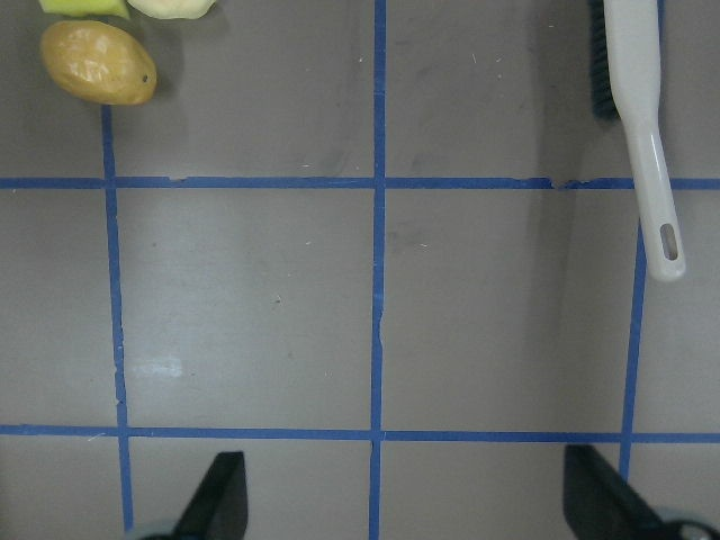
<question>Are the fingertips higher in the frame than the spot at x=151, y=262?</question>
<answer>no</answer>
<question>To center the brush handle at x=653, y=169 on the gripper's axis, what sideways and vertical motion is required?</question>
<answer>right: 205 mm, then up: 110 mm</answer>
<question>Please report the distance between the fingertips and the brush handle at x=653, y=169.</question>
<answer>roughly 340 mm</answer>
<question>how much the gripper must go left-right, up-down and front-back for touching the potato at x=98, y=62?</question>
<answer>left: 219 mm, then up: 194 mm, then forward: 262 mm</answer>
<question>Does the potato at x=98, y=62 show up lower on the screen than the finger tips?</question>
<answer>no</answer>
